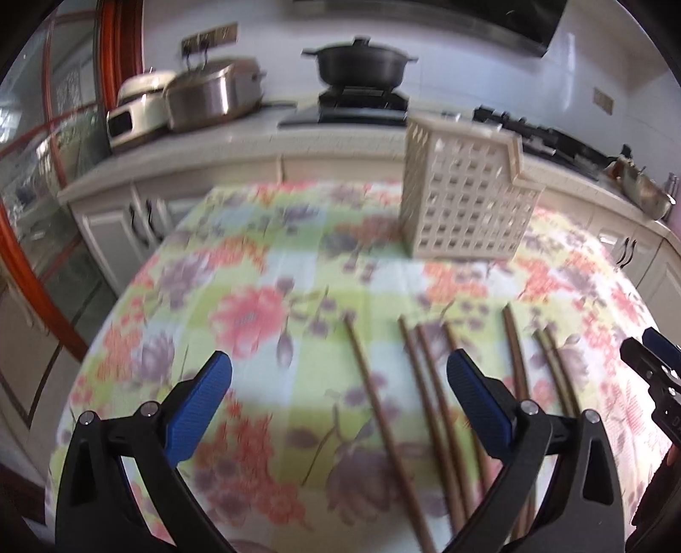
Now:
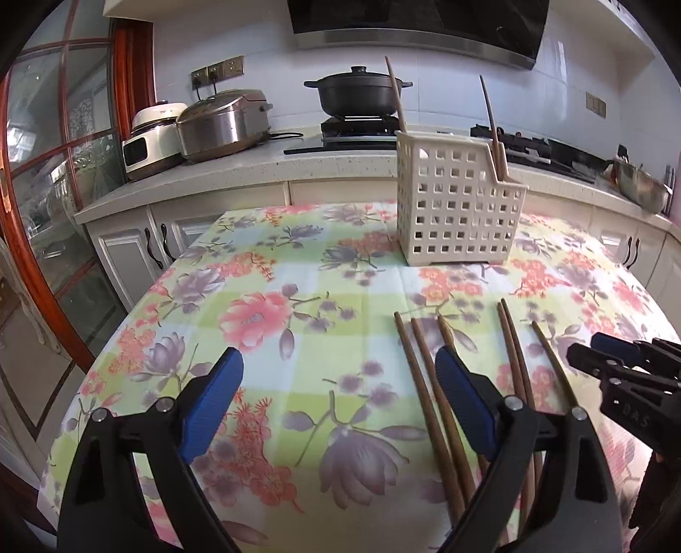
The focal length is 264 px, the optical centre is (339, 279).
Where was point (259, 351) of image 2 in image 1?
[255, 358]
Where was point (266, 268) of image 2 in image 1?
[258, 257]
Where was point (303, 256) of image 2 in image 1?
[298, 243]
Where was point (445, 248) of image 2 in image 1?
[452, 243]
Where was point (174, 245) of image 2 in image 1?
[160, 223]
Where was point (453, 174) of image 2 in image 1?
[470, 168]
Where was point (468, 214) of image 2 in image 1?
[481, 210]
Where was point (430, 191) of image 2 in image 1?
[443, 185]
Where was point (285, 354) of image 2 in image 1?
[283, 362]
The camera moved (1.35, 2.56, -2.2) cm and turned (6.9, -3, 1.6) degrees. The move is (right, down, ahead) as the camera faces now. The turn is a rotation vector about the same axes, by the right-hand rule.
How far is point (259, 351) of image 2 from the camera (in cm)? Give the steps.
In image 1: (255, 358)
Lens distortion: small
Without the rotation = (255, 358) rotated by (-6.9, 3, -1.6) degrees = (269, 395)
Disparity in y = 395 - 351 = 44 px
Pixels from centre = 395 - 279 = 116 px
Depth = (focal length * move down - pixels from centre * move ahead) / disparity = (264 * 2.56 - 116 * (-2.2)) / 44 = (675.84 - (-255.2)) / 44 = 931.04 / 44 = 21.2 cm
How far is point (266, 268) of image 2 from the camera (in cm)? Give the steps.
In image 1: (258, 257)
Lens distortion: small
Without the rotation = (258, 257) rotated by (-6.9, 3, -1.6) degrees = (273, 291)
Disparity in y = 291 - 268 = 23 px
Pixels from centre = 291 - 279 = 12 px
Depth = (focal length * move down - pixels from centre * move ahead) / disparity = (264 * 2.56 - 12 * (-2.2)) / 23 = (675.84 - (-26.4)) / 23 = 702.24 / 23 = 30.5 cm
